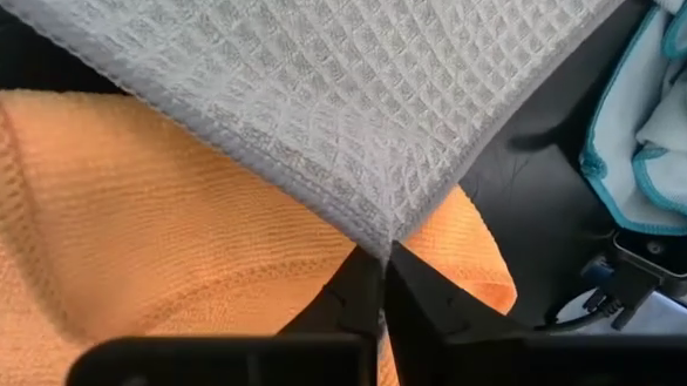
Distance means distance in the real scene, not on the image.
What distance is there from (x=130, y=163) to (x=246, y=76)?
3.3cm

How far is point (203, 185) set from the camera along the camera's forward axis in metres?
0.090

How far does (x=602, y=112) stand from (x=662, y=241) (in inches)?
4.55

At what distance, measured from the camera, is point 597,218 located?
0.233 meters

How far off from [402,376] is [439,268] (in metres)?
0.048

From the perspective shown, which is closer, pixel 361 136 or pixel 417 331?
pixel 417 331

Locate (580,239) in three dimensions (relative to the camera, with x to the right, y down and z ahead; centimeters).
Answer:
(14.8, 2.9, 23.3)

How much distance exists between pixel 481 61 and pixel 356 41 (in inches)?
1.91

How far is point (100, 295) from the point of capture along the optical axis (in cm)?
7.8

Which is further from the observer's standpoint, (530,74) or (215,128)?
(530,74)

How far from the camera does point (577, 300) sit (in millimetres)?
251

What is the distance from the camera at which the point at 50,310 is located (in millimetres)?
73

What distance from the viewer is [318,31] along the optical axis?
9.7 cm

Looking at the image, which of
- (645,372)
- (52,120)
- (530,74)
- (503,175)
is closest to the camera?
(645,372)

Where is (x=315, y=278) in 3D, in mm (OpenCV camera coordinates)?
(-9, 28, 122)

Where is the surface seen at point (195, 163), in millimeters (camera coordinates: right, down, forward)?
(-34, -7, 88)

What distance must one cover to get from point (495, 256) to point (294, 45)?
0.098 meters

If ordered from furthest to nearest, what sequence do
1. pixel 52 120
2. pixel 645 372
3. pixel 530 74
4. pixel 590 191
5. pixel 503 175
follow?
pixel 590 191 → pixel 503 175 → pixel 530 74 → pixel 52 120 → pixel 645 372

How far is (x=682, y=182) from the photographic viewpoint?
0.228 meters

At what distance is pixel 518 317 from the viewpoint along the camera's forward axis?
0.229 meters

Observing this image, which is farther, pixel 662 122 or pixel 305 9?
pixel 662 122

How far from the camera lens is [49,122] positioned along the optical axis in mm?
68

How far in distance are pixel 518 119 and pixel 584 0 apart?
0.156 ft
